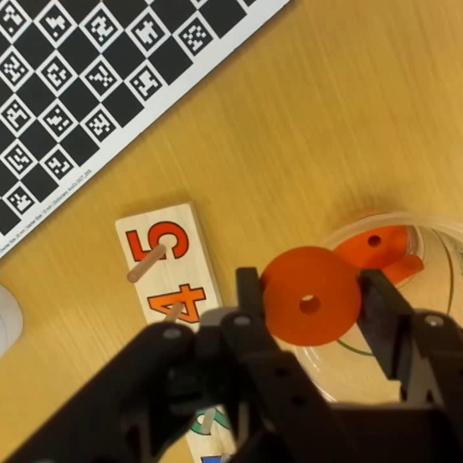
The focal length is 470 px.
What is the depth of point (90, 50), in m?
0.281
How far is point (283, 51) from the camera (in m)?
0.270
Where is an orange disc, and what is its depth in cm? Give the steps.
Pixel: (307, 278)
Edges: (305, 247), (317, 344)
Size in pixels = √((317 − 305)² + (344 − 247)²) = 98 px
Actual size ≈ 3.5 cm
Depth = focal length × actual size ÷ size in pixels = 470 × 3.5 ÷ 98 = 16.8 cm
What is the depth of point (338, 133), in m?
0.278
